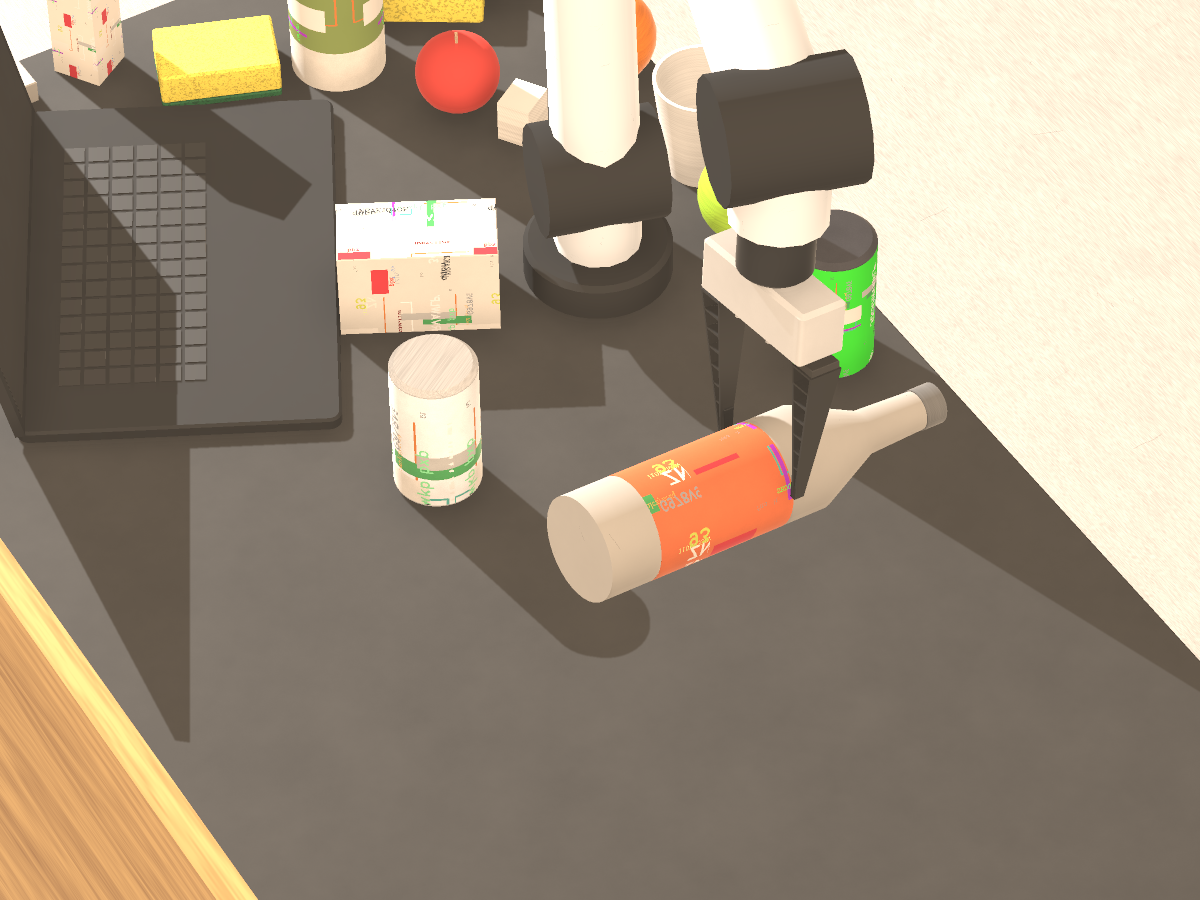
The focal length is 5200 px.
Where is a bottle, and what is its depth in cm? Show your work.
Pixel: (717, 493)
Edges: (728, 427), (770, 529)
Span in pixels = sqrt((770 - 728)**2 + (529 - 427)**2) = 110 px
Real span ~ 7.5 cm
Distance from the camera = focal length * real span / span in pixels = 5200 * 7.5 / 110 = 354.5 cm
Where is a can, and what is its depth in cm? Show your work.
Pixel: (435, 419)
Edges: (431, 334), (439, 505)
Span in pixels = sqrt((439 - 431)**2 + (505 - 334)**2) = 171 px
Real span ~ 13.2 cm
Distance from the camera = focal length * real span / span in pixels = 5200 * 13.2 / 171 = 401.4 cm
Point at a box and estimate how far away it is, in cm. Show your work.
Pixel: (418, 266)
Edges: (337, 269), (498, 263)
Span in pixels = sqrt((498 - 337)**2 + (269 - 263)**2) = 161 px
Real span ~ 12.1 cm
Distance from the camera = focal length * real span / span in pixels = 5200 * 12.1 / 161 = 390.8 cm
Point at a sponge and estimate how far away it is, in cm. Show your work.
Pixel: (217, 61)
Edges: (156, 69), (277, 54)
Span in pixels = sqrt((277 - 156)**2 + (69 - 54)**2) = 122 px
Real span ~ 9.7 cm
Distance from the camera = focal length * real span / span in pixels = 5200 * 9.7 / 122 = 413.4 cm
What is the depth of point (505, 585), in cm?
378.8
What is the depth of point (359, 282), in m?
3.929
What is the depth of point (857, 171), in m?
3.346
